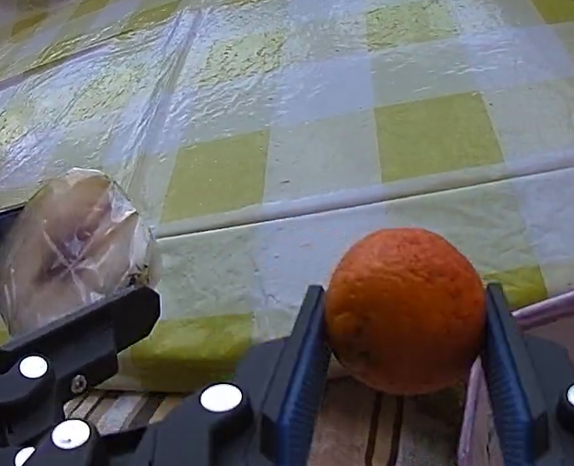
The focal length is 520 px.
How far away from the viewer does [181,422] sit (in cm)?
7.9

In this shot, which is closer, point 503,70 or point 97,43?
point 503,70

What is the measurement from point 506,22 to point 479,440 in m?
0.252

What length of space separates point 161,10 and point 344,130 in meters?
0.284

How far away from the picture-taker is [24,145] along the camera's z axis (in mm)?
364

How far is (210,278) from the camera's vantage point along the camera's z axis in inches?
8.97

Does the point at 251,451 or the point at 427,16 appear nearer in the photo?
the point at 251,451

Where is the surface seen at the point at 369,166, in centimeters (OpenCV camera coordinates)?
(3.9, -3.1, 23.9)

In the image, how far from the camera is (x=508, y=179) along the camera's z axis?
208 mm

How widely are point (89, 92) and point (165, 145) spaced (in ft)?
0.425

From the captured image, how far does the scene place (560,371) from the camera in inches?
3.22

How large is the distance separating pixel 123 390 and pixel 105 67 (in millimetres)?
285

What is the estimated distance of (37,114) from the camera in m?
0.390

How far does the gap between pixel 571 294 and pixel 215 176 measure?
18.1 cm

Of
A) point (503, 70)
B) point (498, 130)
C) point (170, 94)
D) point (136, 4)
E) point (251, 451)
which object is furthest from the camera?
point (136, 4)

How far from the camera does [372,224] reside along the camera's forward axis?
218 millimetres

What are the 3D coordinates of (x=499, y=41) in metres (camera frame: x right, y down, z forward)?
(0.123, -0.113, 0.270)

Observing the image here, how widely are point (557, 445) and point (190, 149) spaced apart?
0.841 feet

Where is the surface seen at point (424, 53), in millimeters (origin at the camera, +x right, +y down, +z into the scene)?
(79, -105, 282)

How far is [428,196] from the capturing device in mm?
218

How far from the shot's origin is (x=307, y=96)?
28.8cm

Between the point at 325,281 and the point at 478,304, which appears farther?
the point at 325,281

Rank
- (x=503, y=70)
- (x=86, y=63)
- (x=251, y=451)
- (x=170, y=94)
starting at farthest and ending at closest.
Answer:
1. (x=86, y=63)
2. (x=170, y=94)
3. (x=503, y=70)
4. (x=251, y=451)
